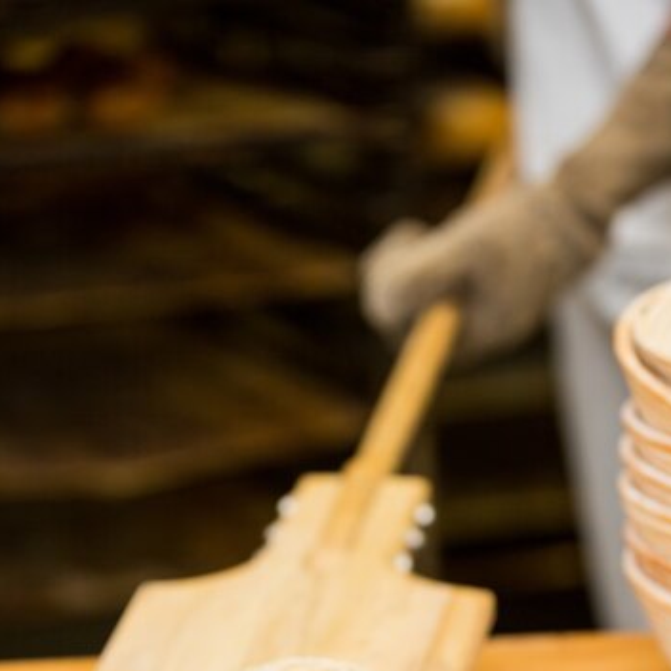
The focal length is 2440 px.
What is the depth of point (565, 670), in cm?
154.3
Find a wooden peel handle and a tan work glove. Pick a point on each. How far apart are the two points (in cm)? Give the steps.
Wooden peel handle: pixel (406, 387), depth ≈ 180.7 cm
Tan work glove: pixel (548, 216), depth ≈ 200.1 cm
Gap across the image ≈ 19.7 cm
Depth gap = 200.1 - 180.7 = 19.4 cm
Straight-line distance = sqrt(gap across the image^2 + depth gap^2) = sqrt(19.7^2 + 19.4^2) = 27.6 cm
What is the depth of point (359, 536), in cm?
159.1
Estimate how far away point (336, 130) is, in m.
2.623
